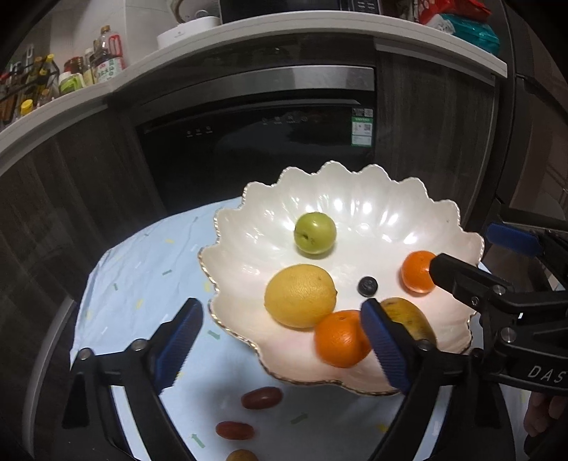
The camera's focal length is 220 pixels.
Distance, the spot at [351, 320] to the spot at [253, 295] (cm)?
around 9.9 cm
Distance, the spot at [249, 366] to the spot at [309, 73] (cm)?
around 46.4 cm
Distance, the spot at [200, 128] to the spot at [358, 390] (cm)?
around 53.3 cm
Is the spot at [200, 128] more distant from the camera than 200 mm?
yes
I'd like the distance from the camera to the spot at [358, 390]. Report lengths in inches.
around 3.8 in
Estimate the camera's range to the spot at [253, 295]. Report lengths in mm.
around 204 mm
